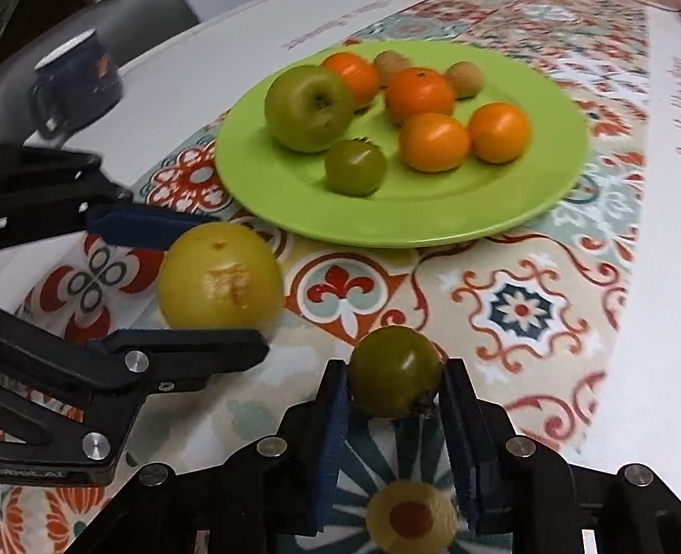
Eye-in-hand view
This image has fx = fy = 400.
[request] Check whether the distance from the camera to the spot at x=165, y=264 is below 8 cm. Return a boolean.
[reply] false
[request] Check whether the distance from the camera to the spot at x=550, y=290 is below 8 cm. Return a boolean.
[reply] false
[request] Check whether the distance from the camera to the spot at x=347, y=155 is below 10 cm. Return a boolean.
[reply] false
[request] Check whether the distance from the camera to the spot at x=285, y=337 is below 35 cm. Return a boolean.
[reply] true
